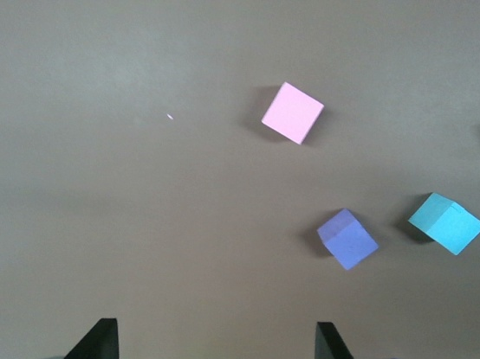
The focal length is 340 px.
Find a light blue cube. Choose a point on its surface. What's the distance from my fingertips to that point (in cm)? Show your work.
Where the fingertips would meet: pixel (217, 338), depth ≈ 16.4 cm
Light blue cube: pixel (440, 218), depth ≈ 47.7 cm
Forward = object depth − fingertip depth = 47.7 − 16.4 = 31.3 cm
Right of the fingertips ≈ 30.0 cm
Down from the fingertips ≈ -5.2 cm
Distance = √(forward² + right² + down²) = √(31.3² + 30.0² + (-5.2)²) = 43.7 cm
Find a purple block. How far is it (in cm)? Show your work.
Pixel: (344, 237)
Opposite edges: (330, 220), (363, 259)
Size in the image = √((363 − 330)² + (259 − 220)²) = 51 px
Actual size ≈ 7.7 cm
Distance from the camera = focal length × actual size ÷ size in the image = 340 × 7.7 ÷ 51 = 51.3 cm
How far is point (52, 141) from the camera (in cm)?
53.8
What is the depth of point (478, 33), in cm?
46.2
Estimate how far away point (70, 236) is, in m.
0.582
